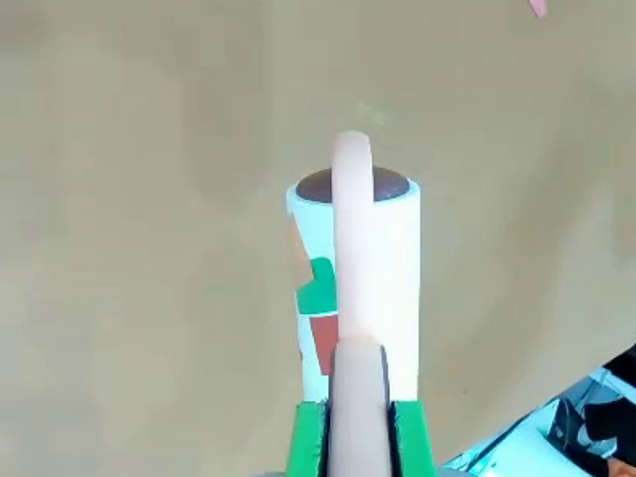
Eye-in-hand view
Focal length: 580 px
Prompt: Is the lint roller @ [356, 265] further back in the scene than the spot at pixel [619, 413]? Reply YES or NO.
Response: NO.

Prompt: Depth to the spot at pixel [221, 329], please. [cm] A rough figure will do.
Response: Somewhere near 36cm.

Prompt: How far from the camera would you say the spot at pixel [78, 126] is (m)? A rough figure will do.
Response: I'd say 0.27m.

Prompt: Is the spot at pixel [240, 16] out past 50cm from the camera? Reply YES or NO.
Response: NO.

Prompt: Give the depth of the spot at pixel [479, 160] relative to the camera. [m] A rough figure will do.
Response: Somewhere near 0.44m.

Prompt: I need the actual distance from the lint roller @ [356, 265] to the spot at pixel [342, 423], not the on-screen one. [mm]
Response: ~43mm

